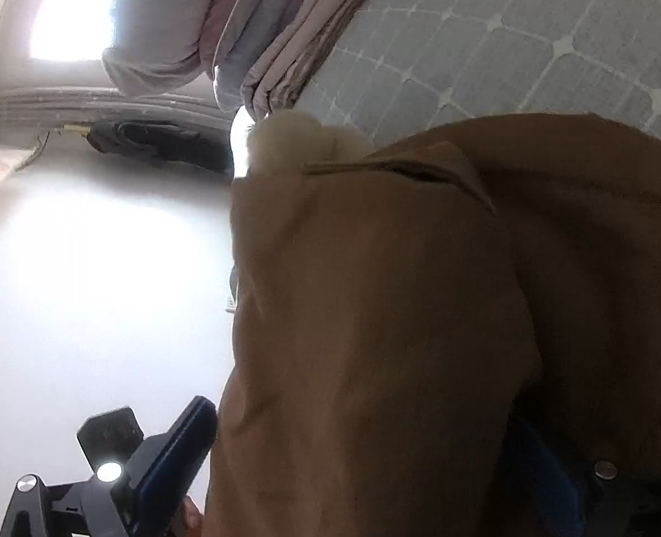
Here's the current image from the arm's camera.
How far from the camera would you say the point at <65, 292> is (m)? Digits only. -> 1.21
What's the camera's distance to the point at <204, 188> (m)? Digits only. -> 2.17
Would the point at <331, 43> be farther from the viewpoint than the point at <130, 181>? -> no
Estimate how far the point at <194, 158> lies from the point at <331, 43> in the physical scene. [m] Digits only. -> 1.85
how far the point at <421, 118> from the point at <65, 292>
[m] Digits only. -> 1.61
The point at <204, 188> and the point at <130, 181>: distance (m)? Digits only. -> 0.52
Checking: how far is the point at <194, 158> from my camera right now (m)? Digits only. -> 2.12
